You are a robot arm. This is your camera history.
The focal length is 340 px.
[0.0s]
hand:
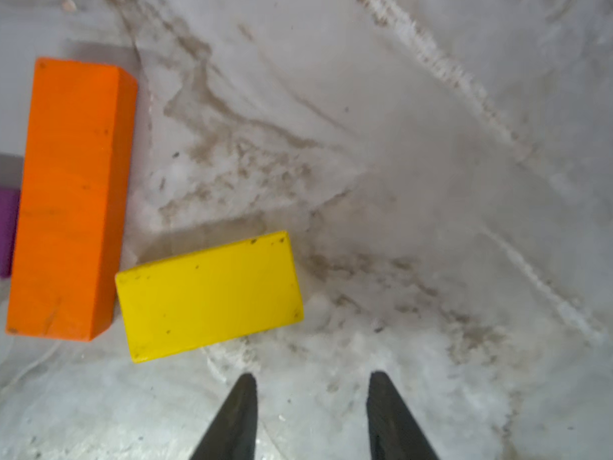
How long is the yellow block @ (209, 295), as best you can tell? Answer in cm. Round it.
6 cm
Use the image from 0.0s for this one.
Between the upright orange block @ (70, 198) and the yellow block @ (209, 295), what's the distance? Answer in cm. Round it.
6 cm
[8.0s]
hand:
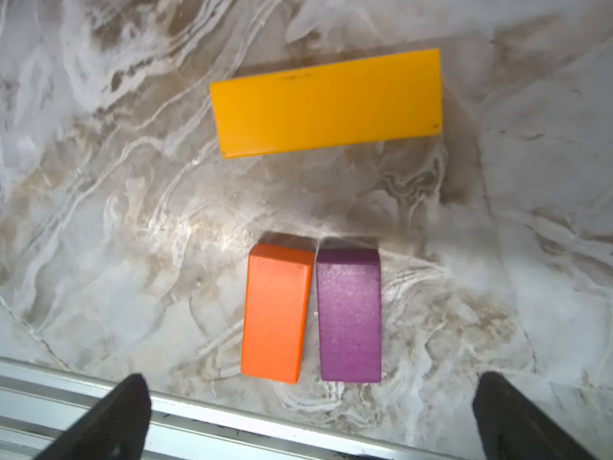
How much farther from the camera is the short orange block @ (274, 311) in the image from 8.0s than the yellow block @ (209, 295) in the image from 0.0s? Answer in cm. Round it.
4 cm
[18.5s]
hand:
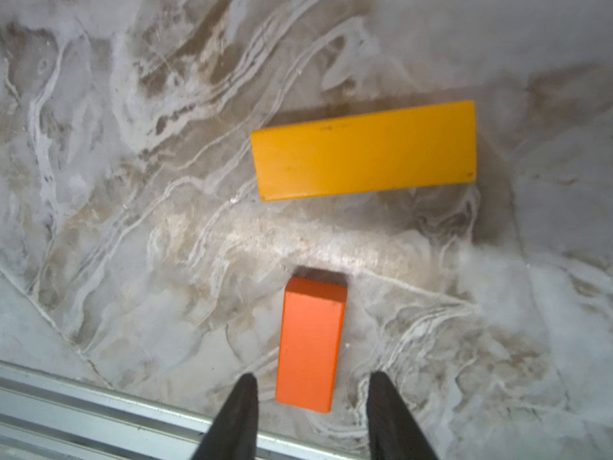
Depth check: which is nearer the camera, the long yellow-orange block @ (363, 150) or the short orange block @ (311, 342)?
the long yellow-orange block
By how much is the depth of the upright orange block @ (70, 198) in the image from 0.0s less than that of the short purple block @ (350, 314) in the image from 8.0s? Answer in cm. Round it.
4 cm
